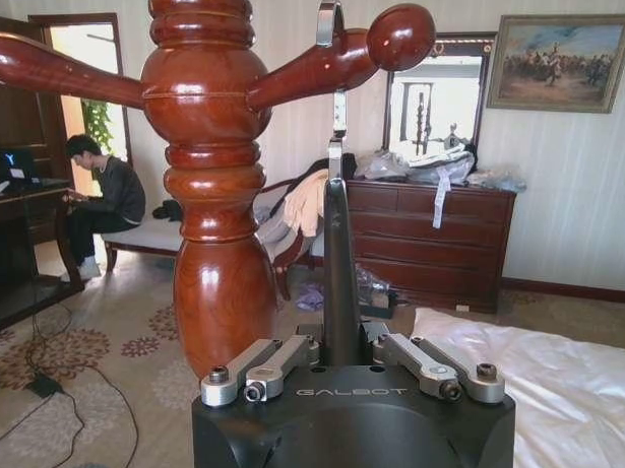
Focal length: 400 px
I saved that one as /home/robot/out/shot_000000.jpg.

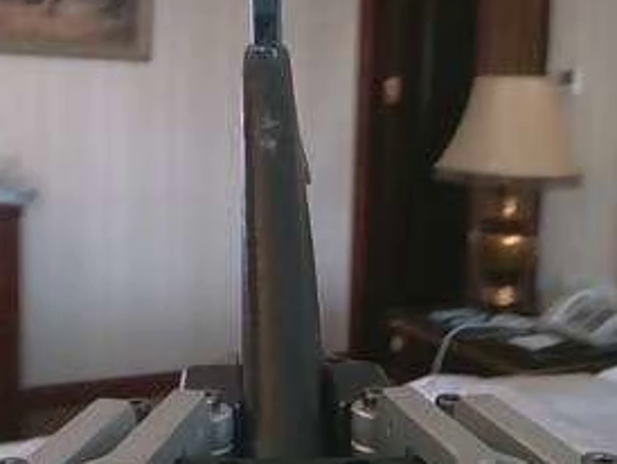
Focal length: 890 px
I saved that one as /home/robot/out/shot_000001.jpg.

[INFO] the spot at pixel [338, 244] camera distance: 4.11 meters
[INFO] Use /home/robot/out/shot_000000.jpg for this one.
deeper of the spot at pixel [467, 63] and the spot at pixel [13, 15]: the spot at pixel [13, 15]
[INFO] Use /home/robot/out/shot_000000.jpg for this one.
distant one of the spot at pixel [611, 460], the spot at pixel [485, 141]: the spot at pixel [485, 141]
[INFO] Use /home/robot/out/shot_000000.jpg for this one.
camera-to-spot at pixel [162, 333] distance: 2.51 meters
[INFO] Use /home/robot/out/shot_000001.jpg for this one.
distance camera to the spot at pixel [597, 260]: 2.84 meters
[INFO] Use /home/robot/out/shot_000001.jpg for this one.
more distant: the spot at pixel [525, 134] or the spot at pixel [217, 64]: the spot at pixel [217, 64]
